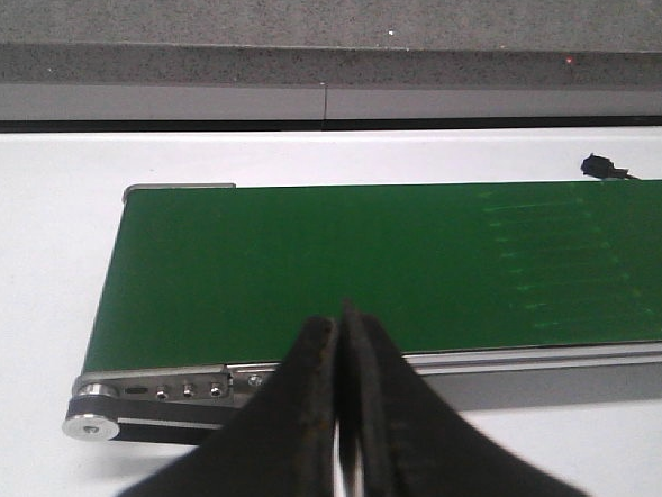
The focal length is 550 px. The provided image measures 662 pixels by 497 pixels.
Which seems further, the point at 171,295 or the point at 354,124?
the point at 354,124

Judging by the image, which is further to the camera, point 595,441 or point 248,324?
point 595,441

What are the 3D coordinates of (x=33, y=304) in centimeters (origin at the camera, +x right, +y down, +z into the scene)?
(-21.7, 4.0, 41.2)

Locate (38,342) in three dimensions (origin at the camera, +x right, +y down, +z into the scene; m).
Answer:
(-0.202, 0.065, 0.393)

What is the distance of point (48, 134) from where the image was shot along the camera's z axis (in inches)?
21.80

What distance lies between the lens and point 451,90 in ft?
1.867

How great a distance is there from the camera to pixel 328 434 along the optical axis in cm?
7.2

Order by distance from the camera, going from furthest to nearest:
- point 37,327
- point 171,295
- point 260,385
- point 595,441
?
1. point 37,327
2. point 595,441
3. point 171,295
4. point 260,385

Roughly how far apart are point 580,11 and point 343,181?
33.8 centimetres

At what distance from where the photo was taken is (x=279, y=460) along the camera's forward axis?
6.3 centimetres

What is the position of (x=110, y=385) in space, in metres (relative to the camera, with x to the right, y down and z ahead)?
(-0.117, 0.073, 0.303)

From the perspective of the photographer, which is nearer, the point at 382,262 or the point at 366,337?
the point at 366,337

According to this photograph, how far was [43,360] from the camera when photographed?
0.384 meters

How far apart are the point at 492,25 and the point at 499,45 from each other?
1.75 inches

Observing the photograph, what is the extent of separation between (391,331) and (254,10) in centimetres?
38.4

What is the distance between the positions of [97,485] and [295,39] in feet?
1.307

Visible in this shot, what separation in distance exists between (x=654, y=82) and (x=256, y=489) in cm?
62.1

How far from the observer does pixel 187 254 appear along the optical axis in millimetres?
367

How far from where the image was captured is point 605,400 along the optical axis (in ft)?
1.269

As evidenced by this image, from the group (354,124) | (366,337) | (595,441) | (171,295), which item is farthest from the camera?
(354,124)

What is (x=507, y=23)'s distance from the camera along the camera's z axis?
57.5 centimetres

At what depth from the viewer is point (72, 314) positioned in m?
0.409

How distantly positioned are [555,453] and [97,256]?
36.3 centimetres
